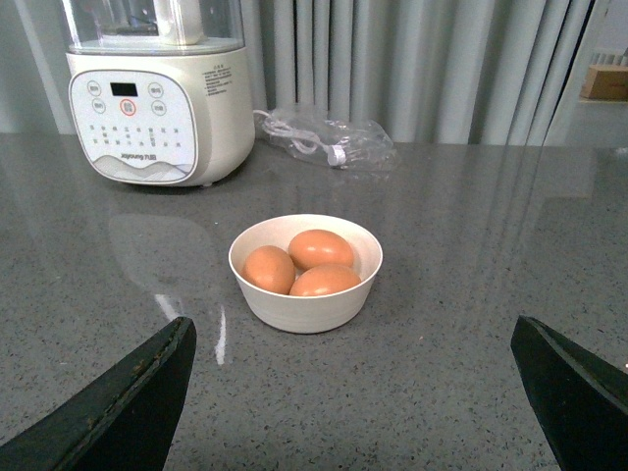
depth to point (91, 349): 0.276 m
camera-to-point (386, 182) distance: 0.548 m
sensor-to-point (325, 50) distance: 0.641 m
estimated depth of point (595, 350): 0.277 m
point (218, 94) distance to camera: 0.459 m
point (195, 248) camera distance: 0.393 m
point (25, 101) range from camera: 0.735 m
